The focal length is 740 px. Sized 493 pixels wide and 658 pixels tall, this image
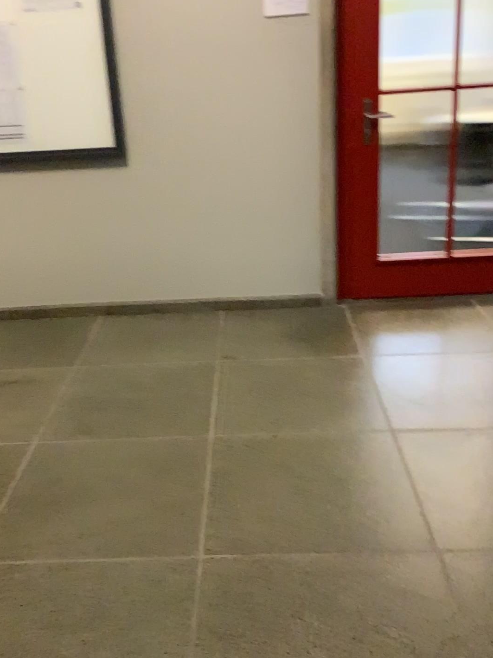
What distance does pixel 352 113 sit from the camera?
3.78 meters

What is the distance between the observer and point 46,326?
12.9ft

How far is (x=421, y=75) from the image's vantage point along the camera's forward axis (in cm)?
371

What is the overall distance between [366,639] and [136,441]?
1.22m

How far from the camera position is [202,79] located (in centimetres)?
367

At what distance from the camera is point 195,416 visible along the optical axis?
9.59 ft

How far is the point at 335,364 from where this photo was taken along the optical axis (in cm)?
332

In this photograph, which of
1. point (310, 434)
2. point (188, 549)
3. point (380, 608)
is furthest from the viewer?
point (310, 434)

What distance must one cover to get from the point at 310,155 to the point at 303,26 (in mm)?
633

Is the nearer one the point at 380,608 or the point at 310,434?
the point at 380,608

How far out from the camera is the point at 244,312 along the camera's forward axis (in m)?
4.00

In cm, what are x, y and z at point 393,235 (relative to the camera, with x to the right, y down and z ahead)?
(80, -51, 403)

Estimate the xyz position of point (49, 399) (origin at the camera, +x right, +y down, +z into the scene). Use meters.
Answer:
(-0.84, 0.30, 3.13)

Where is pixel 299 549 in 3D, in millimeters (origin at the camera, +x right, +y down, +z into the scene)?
(153, 632, 2166)

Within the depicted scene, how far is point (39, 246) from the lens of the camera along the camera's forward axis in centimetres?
397

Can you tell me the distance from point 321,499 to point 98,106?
2.35m

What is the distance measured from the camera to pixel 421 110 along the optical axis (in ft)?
12.4

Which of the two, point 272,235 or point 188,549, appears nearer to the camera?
point 188,549

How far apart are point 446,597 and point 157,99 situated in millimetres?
2730

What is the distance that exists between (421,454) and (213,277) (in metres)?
1.80

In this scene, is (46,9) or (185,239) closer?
(46,9)

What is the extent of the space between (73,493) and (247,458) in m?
0.61

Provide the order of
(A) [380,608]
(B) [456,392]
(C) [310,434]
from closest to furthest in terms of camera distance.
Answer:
(A) [380,608]
(C) [310,434]
(B) [456,392]
